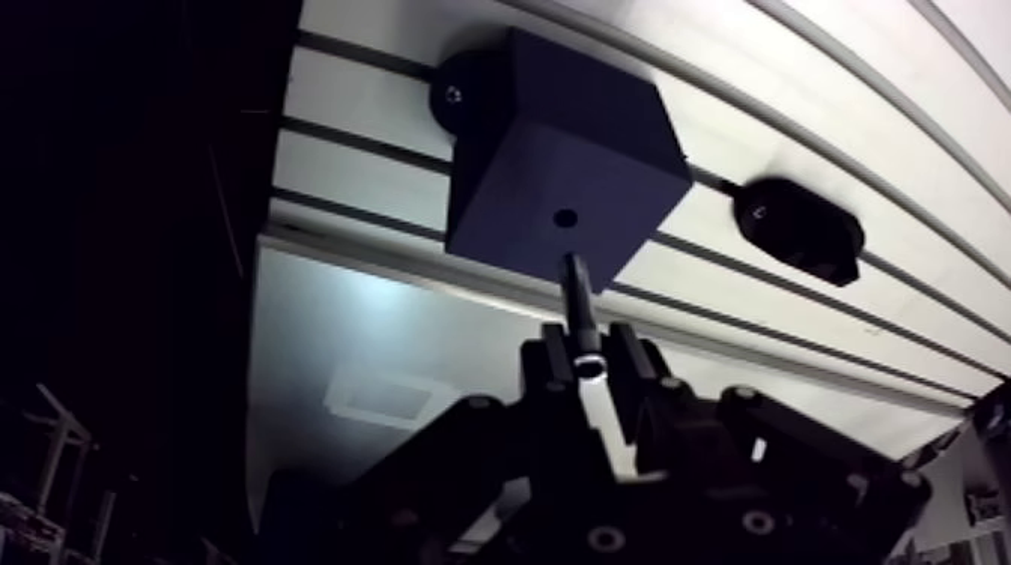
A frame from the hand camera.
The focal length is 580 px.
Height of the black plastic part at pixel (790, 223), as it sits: 39 millimetres
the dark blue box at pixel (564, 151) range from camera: 197 millimetres
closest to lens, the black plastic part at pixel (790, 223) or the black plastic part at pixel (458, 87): the black plastic part at pixel (458, 87)
